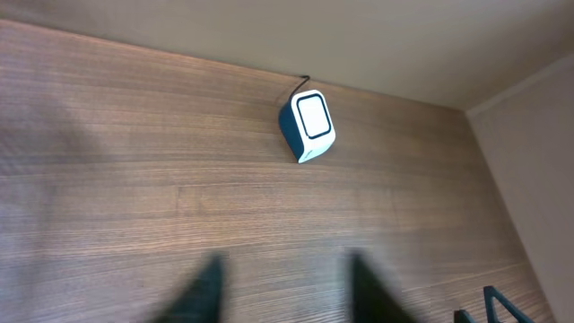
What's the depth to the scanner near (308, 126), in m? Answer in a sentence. Relative to the camera, the scanner near (308, 126) sits at a depth of 0.556 m.
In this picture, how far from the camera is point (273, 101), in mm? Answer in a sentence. The z-distance from the camera to point (273, 101) is 637 mm.
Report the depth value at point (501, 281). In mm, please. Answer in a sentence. The camera sees point (501, 281) at a depth of 721 mm.
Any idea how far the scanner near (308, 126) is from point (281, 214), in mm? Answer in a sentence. The direct distance between the scanner near (308, 126) and point (281, 214) works out to 174 mm.
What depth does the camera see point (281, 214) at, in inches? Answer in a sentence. Relative to the camera, point (281, 214) sits at a depth of 21.1 in.
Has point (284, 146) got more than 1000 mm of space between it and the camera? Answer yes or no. no
